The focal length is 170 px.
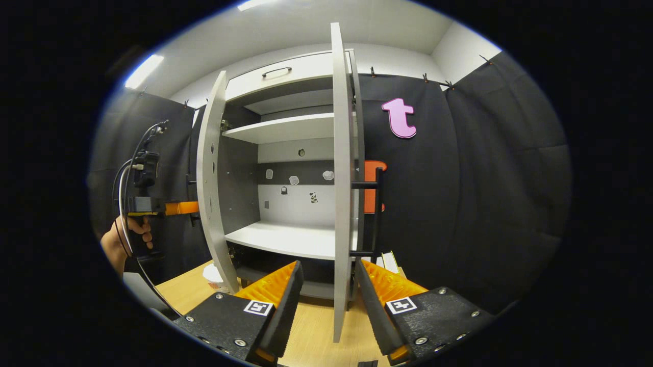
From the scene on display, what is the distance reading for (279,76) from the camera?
0.336 meters

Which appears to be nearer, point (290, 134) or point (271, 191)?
point (290, 134)

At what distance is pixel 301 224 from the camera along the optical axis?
2.063ft

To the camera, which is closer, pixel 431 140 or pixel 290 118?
pixel 290 118

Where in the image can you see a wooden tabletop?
(311,331)

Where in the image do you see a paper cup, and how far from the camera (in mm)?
[211,275], 357 mm

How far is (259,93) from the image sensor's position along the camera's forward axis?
37.0 centimetres

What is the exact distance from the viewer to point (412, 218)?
0.632 metres

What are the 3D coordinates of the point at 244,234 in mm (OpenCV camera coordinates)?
(-295, 187, 501)

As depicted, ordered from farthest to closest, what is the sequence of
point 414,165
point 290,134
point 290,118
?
point 414,165, point 290,134, point 290,118

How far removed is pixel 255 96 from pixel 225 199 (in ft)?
1.270

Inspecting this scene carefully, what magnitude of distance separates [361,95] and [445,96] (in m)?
0.469

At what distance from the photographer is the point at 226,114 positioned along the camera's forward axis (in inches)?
15.78

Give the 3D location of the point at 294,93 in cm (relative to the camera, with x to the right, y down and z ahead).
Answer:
(-9.4, -30.6, 38.8)

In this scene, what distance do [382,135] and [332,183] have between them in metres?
0.320

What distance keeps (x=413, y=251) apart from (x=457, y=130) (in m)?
0.691

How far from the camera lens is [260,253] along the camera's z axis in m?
0.588

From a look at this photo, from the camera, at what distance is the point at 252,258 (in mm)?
550

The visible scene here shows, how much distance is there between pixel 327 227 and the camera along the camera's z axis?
60.4 centimetres
